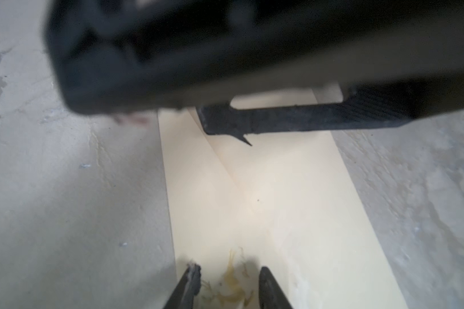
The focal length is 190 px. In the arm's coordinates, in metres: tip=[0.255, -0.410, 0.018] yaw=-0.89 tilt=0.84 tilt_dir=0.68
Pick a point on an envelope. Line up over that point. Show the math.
Envelope: at (289, 207)
Spot straight below the gripper: (228, 273)
Gap right in the image ≈ 0.034 m
Gap up in the image ≈ 0.031 m
Image right, in the arm's axes = (cos(yaw), sin(yaw)) = (cos(-0.89), sin(-0.89)) = (0.629, -0.777)
Image up, in the arm's axes = (-sin(yaw), cos(yaw)) = (0.777, 0.629)
Move = gap right × image right + gap up × image up = 0.034 × (0.629, -0.777) + 0.031 × (0.777, 0.629) = (0.045, -0.007) m
Target = tip + move = (0.255, -0.410) + (0.045, -0.007) = (0.300, -0.417) m
Length of the move = √(0.045² + (-0.007)²) = 0.046 m
Lined up before moving (within 0.02 m)? 0.046 ≥ 0.02, so no
